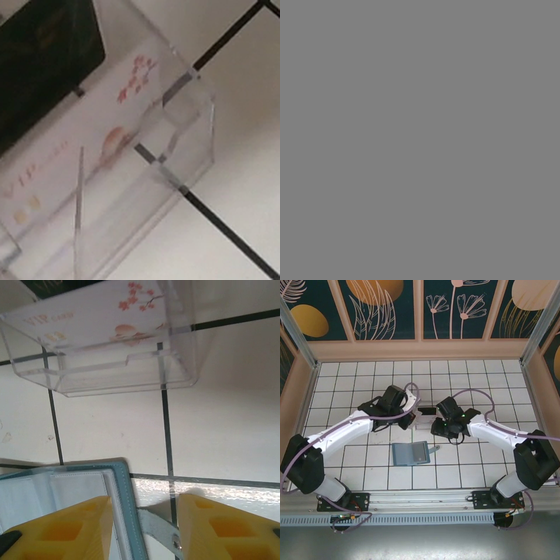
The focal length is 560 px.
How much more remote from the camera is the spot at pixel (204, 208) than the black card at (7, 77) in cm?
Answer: 4.9
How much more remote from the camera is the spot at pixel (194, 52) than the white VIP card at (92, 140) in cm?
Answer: 5.9
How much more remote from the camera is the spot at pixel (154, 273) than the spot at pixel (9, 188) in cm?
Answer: 4.8
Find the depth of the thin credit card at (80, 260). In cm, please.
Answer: 23.1
